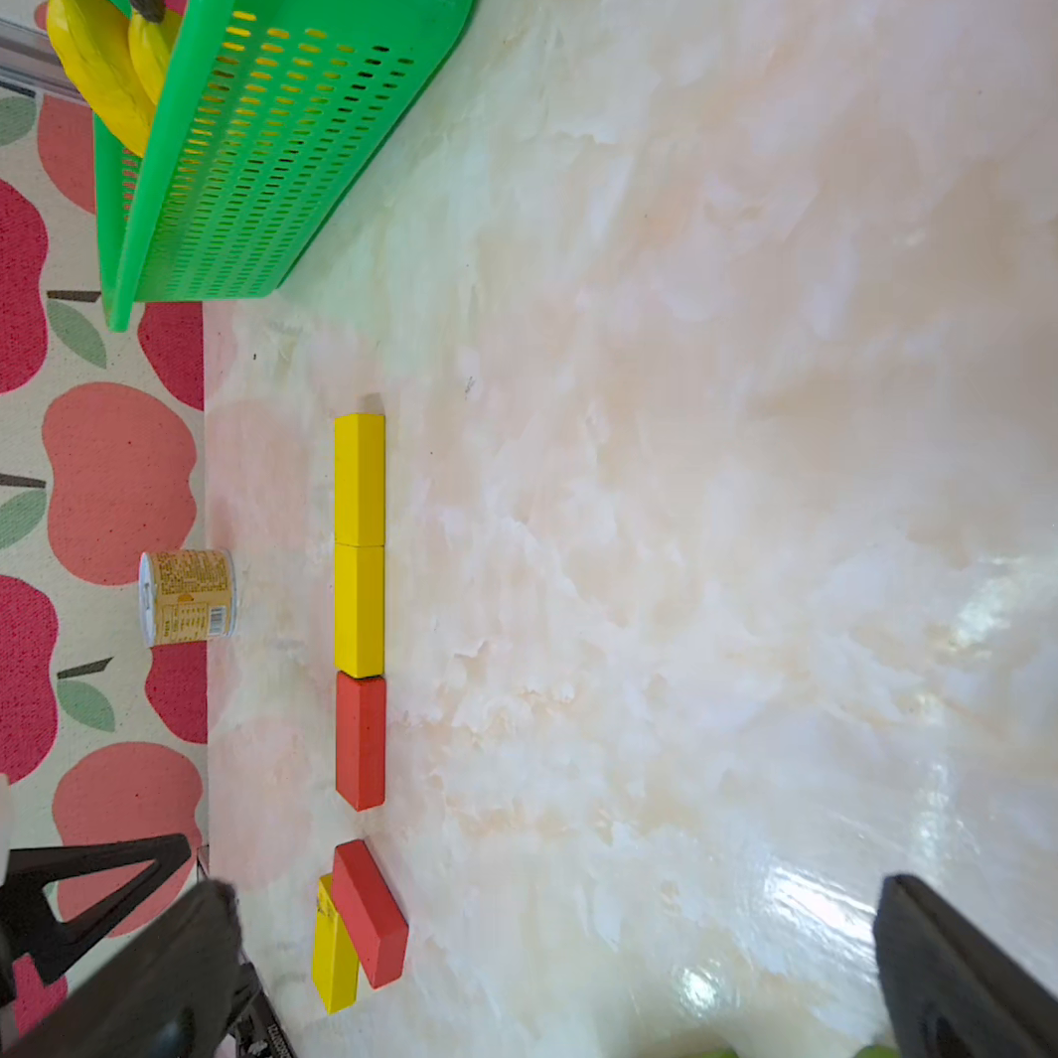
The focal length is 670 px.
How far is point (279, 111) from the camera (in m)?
0.273
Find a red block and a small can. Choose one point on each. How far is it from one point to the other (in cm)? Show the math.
Red block: at (361, 896), depth ≈ 32.9 cm
Small can: at (189, 590), depth ≈ 55.8 cm
Gap in the image plane ≈ 24.1 cm
Depth gap = 55.8 − 32.9 = 22.9 cm
Distance = √(gap in the image plane² + depth gap²) = √(24.1² + 22.9²) = 33.2 cm
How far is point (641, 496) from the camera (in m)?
0.192
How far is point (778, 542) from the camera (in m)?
0.156
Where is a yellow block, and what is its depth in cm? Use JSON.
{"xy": [361, 428], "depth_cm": 32.4}
